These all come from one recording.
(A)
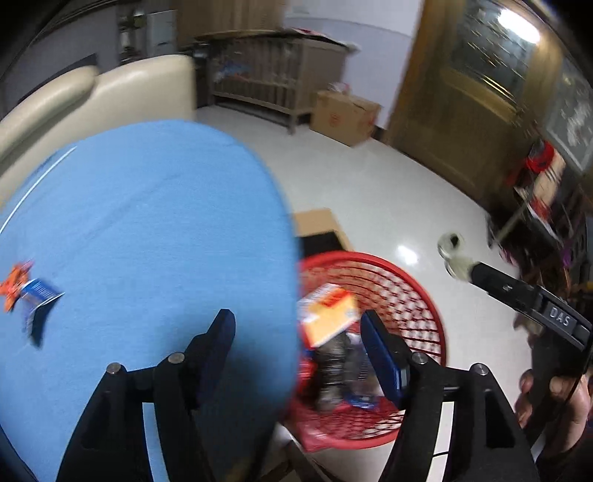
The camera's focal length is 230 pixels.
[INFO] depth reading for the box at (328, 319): 10.9 in.
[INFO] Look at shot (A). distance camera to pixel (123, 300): 6.7 in.
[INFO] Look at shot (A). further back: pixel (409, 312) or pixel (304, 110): Pixel (304, 110).
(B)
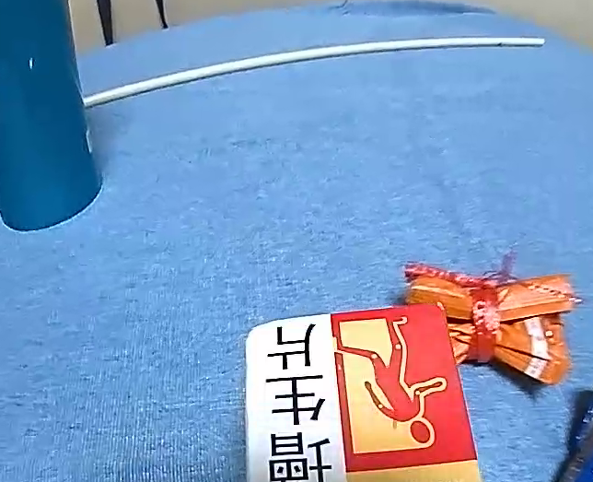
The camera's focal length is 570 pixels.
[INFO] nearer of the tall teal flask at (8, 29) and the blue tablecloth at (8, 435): The blue tablecloth.
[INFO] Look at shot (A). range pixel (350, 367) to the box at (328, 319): 2.7 in.
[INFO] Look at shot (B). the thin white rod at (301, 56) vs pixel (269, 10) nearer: The thin white rod at (301, 56).
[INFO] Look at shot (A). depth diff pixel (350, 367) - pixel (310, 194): -40.5 in.
